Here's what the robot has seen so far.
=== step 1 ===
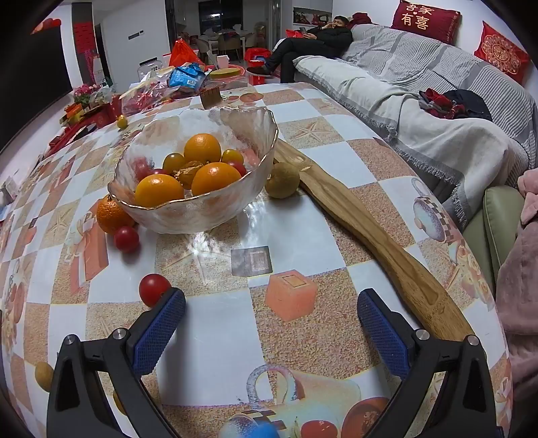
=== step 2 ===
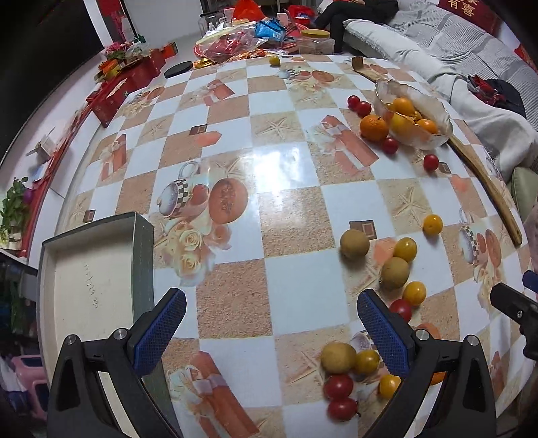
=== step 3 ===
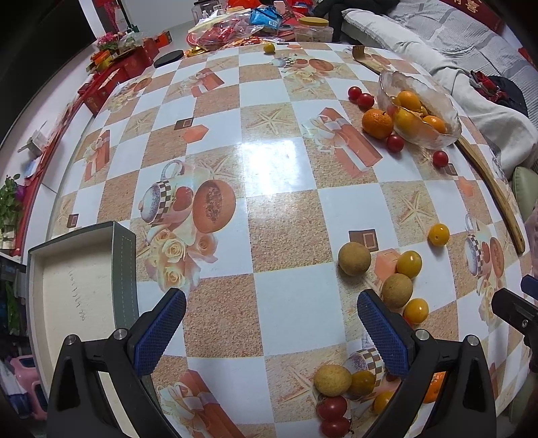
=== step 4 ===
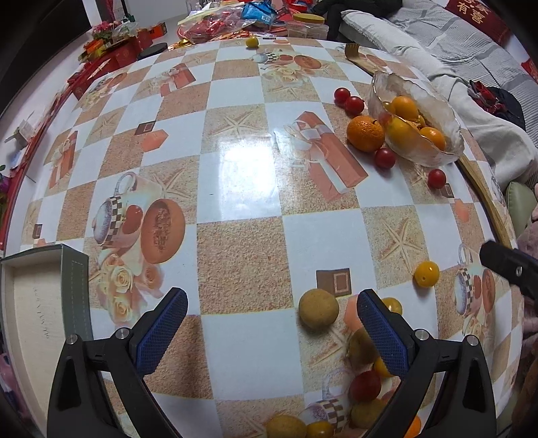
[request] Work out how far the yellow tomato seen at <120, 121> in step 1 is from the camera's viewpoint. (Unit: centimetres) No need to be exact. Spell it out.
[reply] Twenty-six centimetres.
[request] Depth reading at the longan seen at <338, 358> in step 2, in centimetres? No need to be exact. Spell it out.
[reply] Twelve centimetres.
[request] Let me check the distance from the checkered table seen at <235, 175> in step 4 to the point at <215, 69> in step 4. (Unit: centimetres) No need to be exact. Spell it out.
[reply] Twenty centimetres.
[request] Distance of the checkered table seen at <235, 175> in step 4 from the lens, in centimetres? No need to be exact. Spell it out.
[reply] Sixteen centimetres.
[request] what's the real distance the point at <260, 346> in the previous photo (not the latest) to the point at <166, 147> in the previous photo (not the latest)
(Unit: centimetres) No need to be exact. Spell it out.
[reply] Twenty-three centimetres.
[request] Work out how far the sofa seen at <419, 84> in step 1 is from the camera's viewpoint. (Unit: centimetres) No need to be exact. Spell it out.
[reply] Eighty-five centimetres.
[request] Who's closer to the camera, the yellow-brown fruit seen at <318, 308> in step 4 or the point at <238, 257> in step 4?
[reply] The yellow-brown fruit seen at <318, 308> in step 4.
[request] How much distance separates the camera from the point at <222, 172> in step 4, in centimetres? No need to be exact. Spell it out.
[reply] Sixteen centimetres.
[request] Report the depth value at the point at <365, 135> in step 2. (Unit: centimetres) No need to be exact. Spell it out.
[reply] Twenty-two centimetres.
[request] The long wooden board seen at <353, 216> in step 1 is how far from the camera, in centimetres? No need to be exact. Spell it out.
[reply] Fourteen centimetres.
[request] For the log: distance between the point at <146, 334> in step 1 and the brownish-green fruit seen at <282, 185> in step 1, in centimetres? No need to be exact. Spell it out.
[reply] Thirteen centimetres.
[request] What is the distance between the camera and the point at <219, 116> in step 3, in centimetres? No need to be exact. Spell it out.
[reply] Twenty-two centimetres.
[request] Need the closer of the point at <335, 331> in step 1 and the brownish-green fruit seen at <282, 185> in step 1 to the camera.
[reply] The point at <335, 331> in step 1.
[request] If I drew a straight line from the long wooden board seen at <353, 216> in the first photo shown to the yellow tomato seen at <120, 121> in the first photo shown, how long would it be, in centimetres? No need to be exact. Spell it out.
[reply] Forty centimetres.
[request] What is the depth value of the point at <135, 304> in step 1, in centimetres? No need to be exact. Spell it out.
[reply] Eleven centimetres.
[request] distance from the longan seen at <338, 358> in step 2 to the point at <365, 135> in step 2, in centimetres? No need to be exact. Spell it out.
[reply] Twenty-four centimetres.
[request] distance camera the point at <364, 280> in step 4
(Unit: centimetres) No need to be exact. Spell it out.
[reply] Fourteen centimetres.
